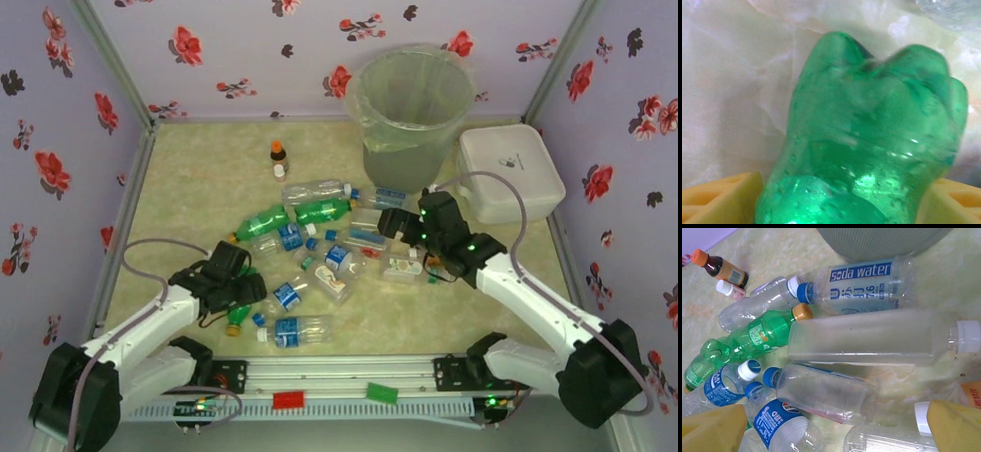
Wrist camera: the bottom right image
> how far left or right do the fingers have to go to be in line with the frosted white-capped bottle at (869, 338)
right: 3.5cm
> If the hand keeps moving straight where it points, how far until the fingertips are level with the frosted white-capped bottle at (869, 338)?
roughly 10.1cm
